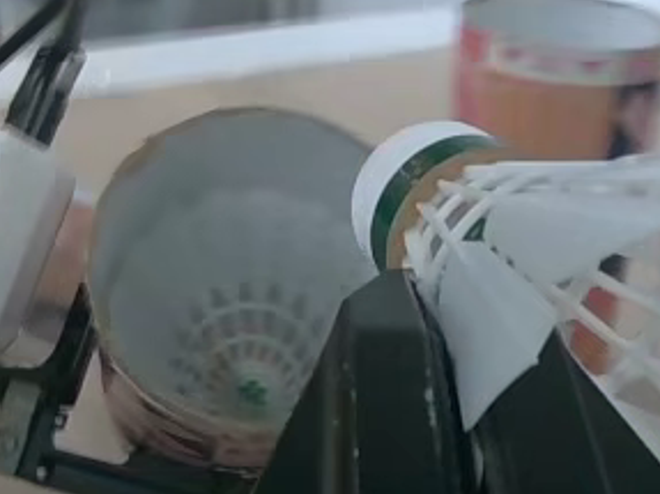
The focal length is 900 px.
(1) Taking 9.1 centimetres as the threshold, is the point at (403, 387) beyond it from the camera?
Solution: Nope
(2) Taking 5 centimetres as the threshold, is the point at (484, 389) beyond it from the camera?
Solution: Yep
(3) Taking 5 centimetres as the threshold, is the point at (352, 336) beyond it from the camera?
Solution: Yep
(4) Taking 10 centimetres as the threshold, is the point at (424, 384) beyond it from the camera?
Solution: Nope
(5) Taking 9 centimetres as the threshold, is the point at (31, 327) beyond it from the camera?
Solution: Yep
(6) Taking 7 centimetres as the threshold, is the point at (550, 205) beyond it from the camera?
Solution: Yep
